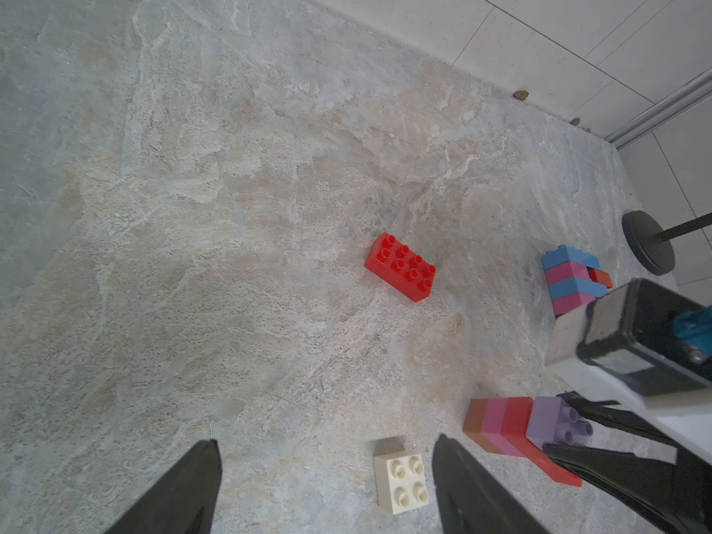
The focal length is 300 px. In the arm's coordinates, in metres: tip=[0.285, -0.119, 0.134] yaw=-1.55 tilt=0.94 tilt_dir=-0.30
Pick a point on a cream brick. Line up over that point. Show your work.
Cream brick: at (401, 476)
Spot straight below the gripper: (257, 433)
Gap right in the picture ≈ 0.101 m
Gap up in the picture ≈ -0.028 m
Picture right, in the arm's axes = (cos(yaw), sin(yaw)) = (cos(-1.55), sin(-1.55)) = (0.021, -1.000)
Picture up, in the arm's axes = (-sin(yaw), cos(yaw)) = (1.000, 0.021)
Move = gap right · picture right + gap up · picture up = 0.101 · (0.021, -1.000) + (-0.028) · (1.000, 0.021) = (-0.026, -0.102) m
New position = tip + move = (0.285, -0.119) + (-0.026, -0.102) = (0.259, -0.221) m
Distance to move = √((-0.026)² + (-0.102)²) = 0.105 m
Lined up before the move (within 0.02 m)? 0.105 ≥ 0.02, so no
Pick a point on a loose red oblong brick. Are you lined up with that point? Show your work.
Loose red oblong brick: at (401, 267)
Spot straight below the gripper: (257, 433)
Gap right in the picture ≈ 0.109 m
Gap up in the picture ≈ 0.120 m
Picture right, in the arm's axes = (cos(yaw), sin(yaw)) = (cos(-1.55), sin(-1.55)) = (0.021, -1.000)
Picture up, in the arm's axes = (-sin(yaw), cos(yaw)) = (1.000, 0.021)
Move = gap right · picture right + gap up · picture up = 0.109 · (0.021, -1.000) + 0.120 · (1.000, 0.021) = (0.122, -0.106) m
New position = tip + move = (0.285, -0.119) + (0.122, -0.106) = (0.407, -0.225) m
Distance to move = √(0.122² + (-0.106)²) = 0.162 m
Lined up (within 0.02 m)? 0.162 ≥ 0.02, so no
